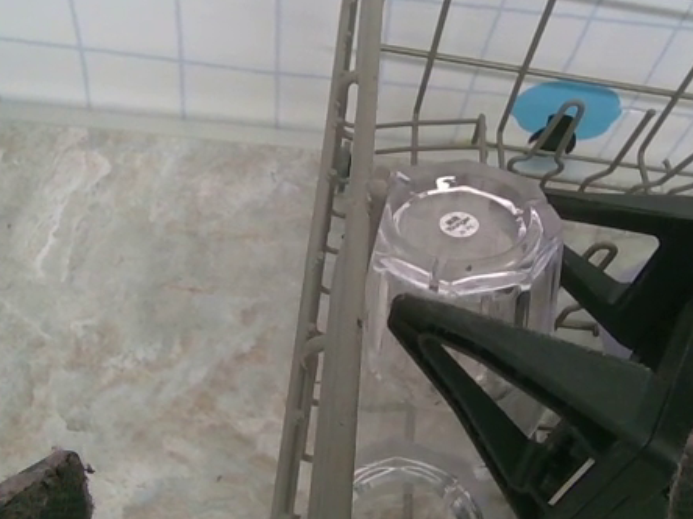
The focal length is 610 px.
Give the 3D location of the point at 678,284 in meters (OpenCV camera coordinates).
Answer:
(0.110, 0.008, 0.197)

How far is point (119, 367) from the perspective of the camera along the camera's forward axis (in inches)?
13.87

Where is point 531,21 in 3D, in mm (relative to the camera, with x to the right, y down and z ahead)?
(132, -170, 432)

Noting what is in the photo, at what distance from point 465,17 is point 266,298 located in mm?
241

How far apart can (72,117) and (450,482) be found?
1.281 ft

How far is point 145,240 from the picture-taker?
16.03 inches

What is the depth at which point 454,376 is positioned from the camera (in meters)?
0.183

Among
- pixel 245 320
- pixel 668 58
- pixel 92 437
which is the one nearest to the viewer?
pixel 92 437

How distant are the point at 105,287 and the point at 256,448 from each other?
0.141m

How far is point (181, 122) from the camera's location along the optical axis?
1.640 ft

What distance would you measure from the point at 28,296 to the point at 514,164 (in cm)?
37.3

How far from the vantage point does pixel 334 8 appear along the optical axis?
0.430 metres

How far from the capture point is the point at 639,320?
21.1 centimetres

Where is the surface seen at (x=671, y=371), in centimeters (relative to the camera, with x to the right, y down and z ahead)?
(8.2, 2.8, 14.9)

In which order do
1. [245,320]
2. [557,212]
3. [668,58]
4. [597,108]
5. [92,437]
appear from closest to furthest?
[557,212], [92,437], [245,320], [668,58], [597,108]

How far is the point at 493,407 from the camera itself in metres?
0.184

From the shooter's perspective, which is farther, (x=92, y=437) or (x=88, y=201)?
(x=88, y=201)

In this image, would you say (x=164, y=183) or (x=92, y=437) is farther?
(x=164, y=183)

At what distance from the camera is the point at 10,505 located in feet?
0.251

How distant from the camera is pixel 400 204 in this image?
20.7cm

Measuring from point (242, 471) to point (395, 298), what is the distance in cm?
18.2

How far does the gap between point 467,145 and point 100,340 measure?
30.5 cm

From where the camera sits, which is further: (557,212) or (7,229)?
(7,229)
